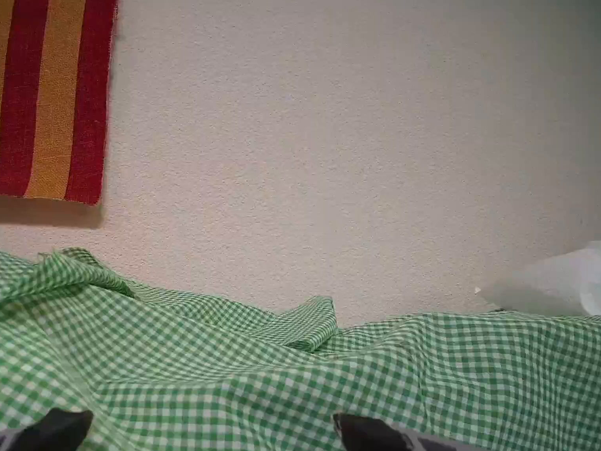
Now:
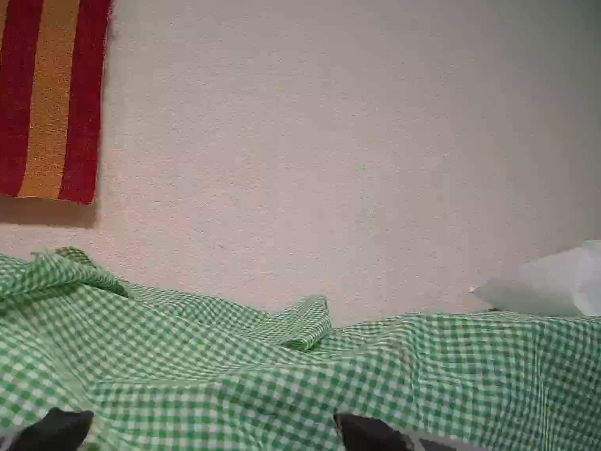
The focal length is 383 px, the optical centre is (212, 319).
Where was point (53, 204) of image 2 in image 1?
[59, 205]
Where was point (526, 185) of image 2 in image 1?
[532, 186]
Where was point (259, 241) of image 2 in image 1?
[265, 241]
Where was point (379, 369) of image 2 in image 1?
[387, 369]
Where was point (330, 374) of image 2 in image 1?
[338, 374]
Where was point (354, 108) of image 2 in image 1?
[359, 108]
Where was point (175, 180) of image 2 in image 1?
[180, 181]
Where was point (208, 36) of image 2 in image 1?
[214, 36]
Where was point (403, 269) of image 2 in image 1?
[409, 269]
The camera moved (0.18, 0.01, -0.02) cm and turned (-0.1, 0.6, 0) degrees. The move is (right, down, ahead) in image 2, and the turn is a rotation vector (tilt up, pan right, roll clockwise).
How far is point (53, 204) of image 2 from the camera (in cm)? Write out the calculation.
In image 1: (59, 205)
Lens distortion: small
With the camera's turn undone = (59, 205) rotated by (0.1, -0.6, 0) degrees = (54, 204)
Shift in x = 54 - 53 = 1 px, too small to triangulate
Estimated depth ≈ 48.4 cm
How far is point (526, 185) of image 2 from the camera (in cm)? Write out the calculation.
In image 1: (532, 186)
Lens distortion: too large to triangulate
Estimated depth ≈ 56.4 cm
